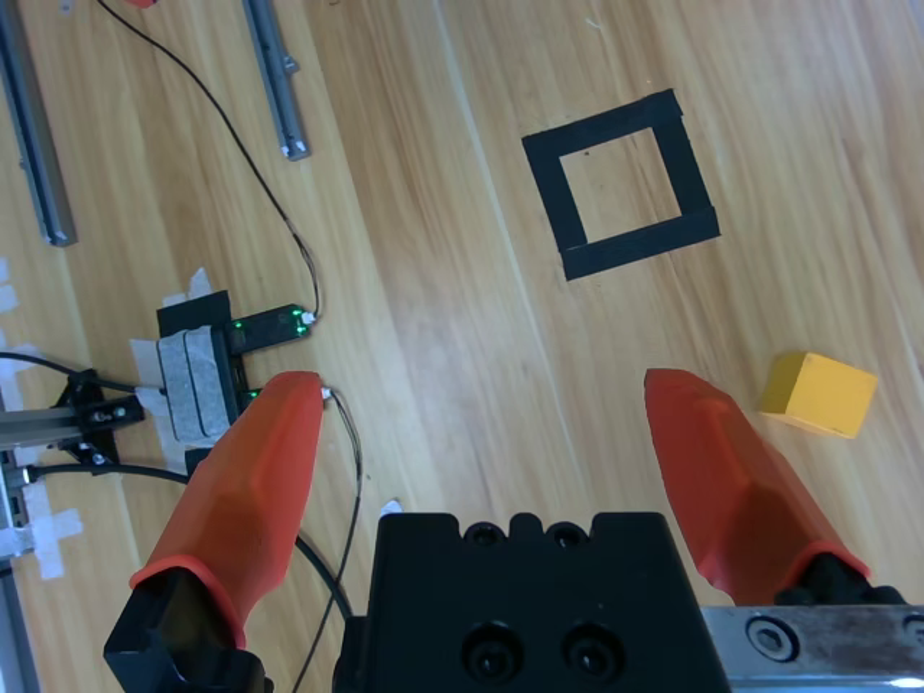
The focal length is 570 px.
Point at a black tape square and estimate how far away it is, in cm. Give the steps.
Position in the image: (621, 186)
Endpoints: (546, 210), (694, 162)
Span in pixels = √((694 − 546)² + (210 − 162)²) = 156 px
Physical span ≈ 10.0 cm
Depth = focal length × physical span ÷ span in pixels = 570 × 10.0 ÷ 156 = 36.5 cm
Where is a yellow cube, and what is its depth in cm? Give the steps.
Position in the image: (819, 394)
Endpoints: (805, 430), (831, 358)
Span in pixels = √((831 − 805)² + (430 − 358)²) = 77 px
Physical span ≈ 4.3 cm
Depth = focal length × physical span ÷ span in pixels = 570 × 4.3 ÷ 77 = 31.8 cm
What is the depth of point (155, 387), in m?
0.399
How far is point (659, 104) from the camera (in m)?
0.369
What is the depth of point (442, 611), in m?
0.069
